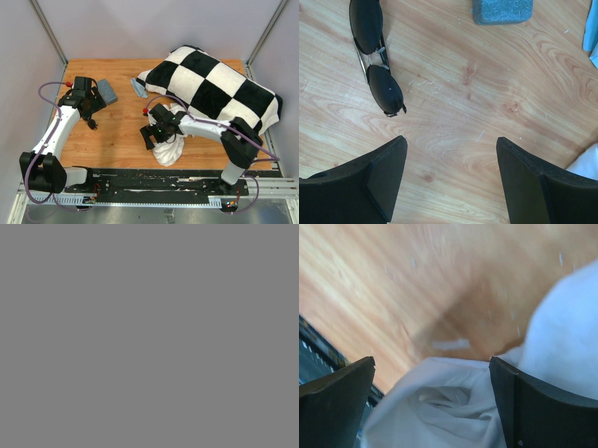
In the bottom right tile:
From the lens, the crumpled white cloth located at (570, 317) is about 5.2 in away.
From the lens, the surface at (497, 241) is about 5.1 in away.
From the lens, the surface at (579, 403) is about 2.6 in away.
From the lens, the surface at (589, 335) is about 5.1 in away.
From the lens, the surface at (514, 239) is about 5.0 in away.
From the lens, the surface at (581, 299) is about 4.9 in away.
